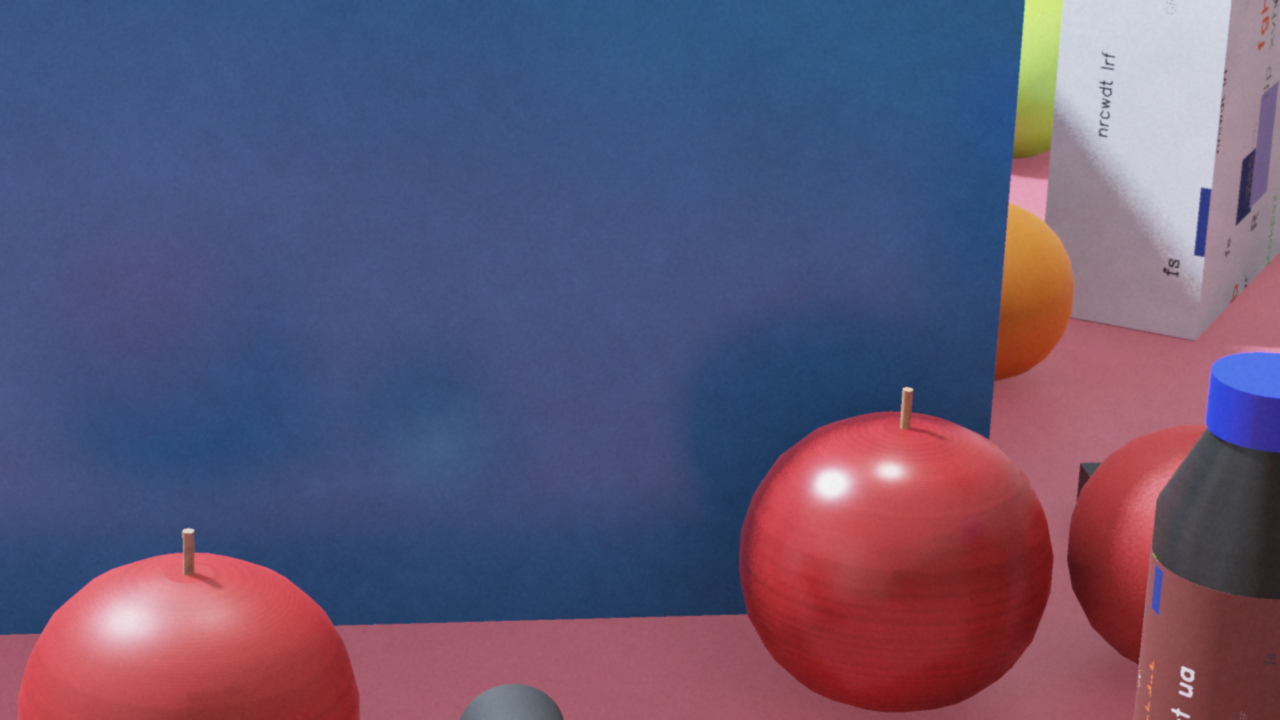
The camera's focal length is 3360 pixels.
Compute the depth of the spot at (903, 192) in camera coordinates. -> ~33.9 inches
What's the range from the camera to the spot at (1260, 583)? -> ~29.9 inches
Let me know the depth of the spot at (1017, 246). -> ~41.0 inches
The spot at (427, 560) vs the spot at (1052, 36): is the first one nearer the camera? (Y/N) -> Y
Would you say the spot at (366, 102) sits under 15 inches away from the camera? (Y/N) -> N
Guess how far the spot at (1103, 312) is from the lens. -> ~44.2 inches
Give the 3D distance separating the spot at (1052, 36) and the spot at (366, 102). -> ~19.1 inches
